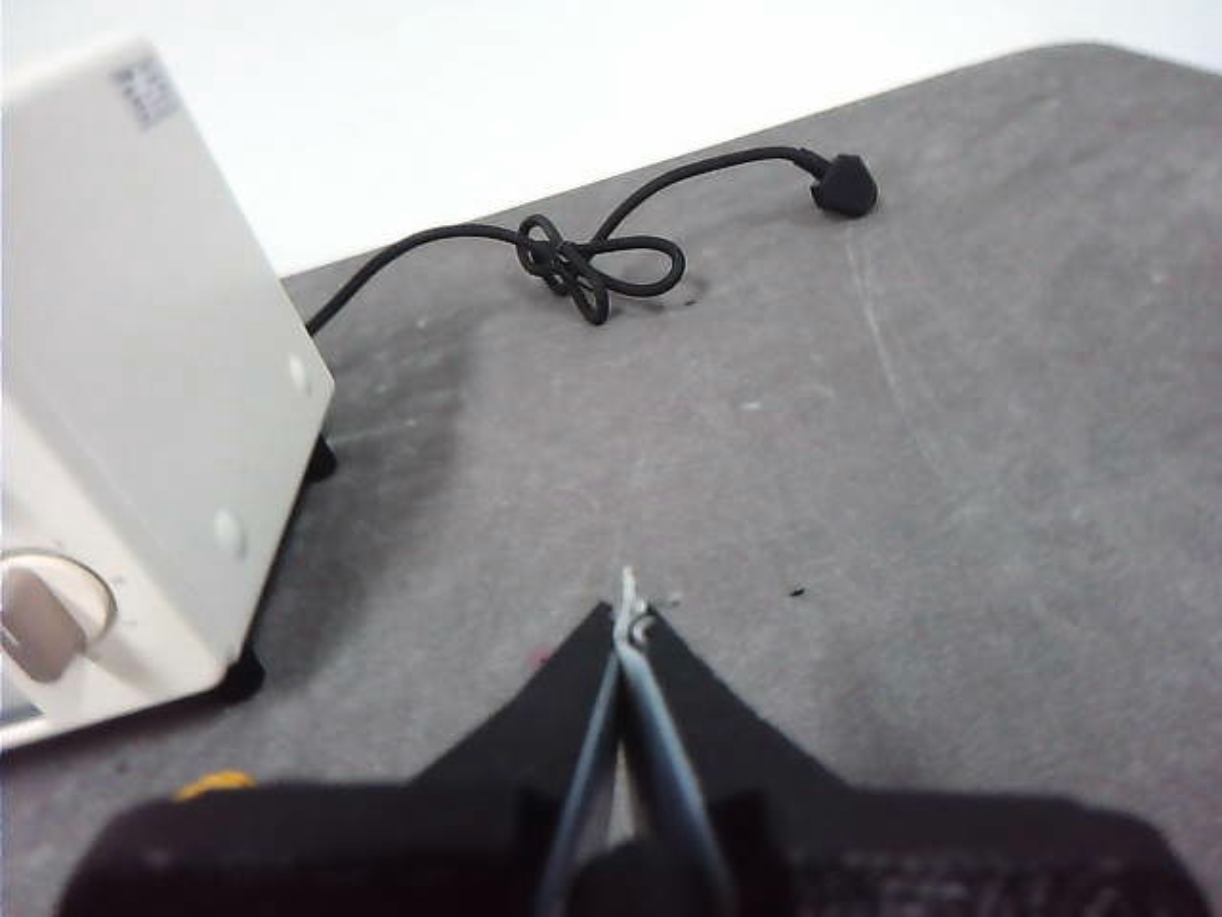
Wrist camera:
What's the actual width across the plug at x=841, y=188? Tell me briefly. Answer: Around 3.7 centimeters, I'd say.
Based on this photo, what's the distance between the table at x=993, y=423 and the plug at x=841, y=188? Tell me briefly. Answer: They're about 23.1 centimeters apart.
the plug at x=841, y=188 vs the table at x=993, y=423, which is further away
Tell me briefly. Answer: I'd go with the plug.
